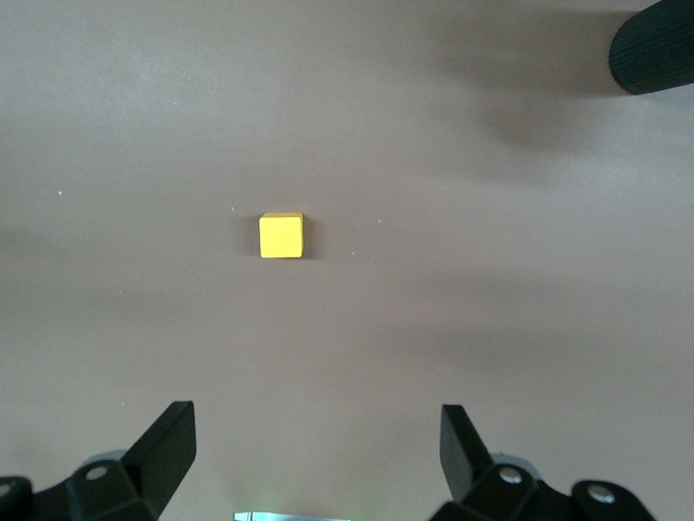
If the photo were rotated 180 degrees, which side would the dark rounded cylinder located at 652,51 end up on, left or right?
left

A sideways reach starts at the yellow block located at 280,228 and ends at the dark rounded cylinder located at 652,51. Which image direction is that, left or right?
right

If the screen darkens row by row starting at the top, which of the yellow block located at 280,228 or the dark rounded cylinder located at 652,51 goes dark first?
the dark rounded cylinder

